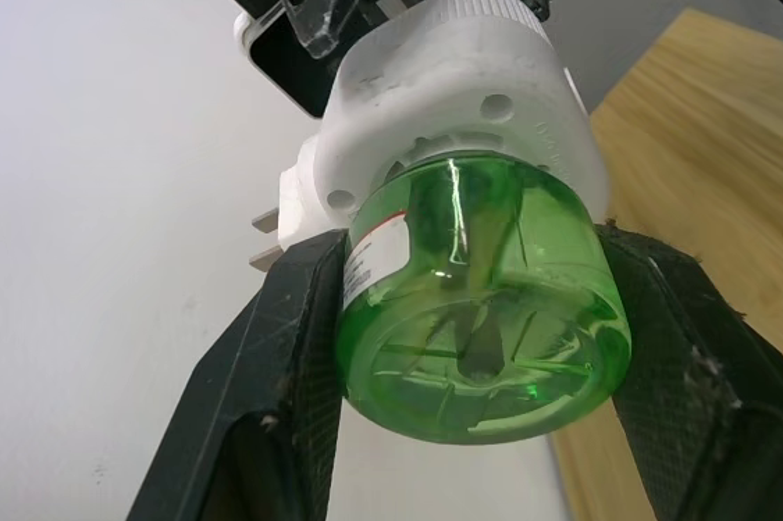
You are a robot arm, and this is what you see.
Operator: how wide the bottle near (480,282) is, in mm?
Robot: 37 millimeters
Operator: How far away from the viewer does the bottle near (480,282) sit, in mm?
Robot: 69 millimeters
